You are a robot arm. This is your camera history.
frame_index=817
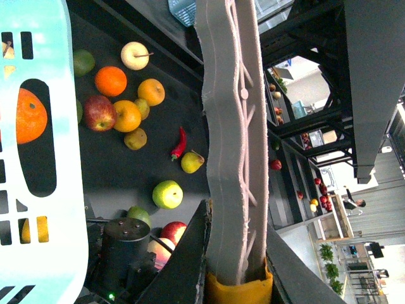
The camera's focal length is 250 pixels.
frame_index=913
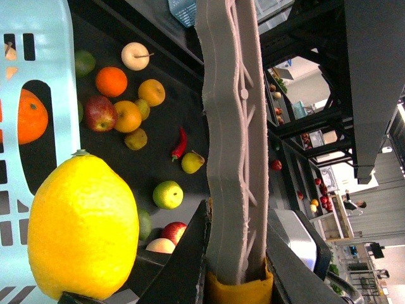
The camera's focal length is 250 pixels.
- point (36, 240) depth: 13.0 cm
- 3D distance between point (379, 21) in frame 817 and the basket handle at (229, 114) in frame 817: 41.1 cm
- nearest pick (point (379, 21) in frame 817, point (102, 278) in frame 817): point (102, 278) in frame 817
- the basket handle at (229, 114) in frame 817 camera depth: 6.5 cm
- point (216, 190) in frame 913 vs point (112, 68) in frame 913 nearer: point (216, 190) in frame 913
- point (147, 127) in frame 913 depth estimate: 77.3 cm
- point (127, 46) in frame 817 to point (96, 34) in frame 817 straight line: 8.7 cm
